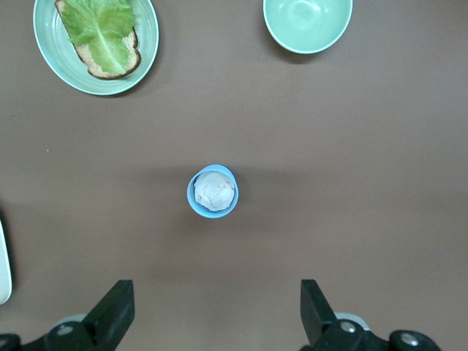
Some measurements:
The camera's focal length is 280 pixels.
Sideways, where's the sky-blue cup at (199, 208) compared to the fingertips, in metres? 0.05 m left.
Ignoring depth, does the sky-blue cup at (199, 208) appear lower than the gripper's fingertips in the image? No.
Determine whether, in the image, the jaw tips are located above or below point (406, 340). Above.
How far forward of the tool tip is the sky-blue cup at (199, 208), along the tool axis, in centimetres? About 29 cm.
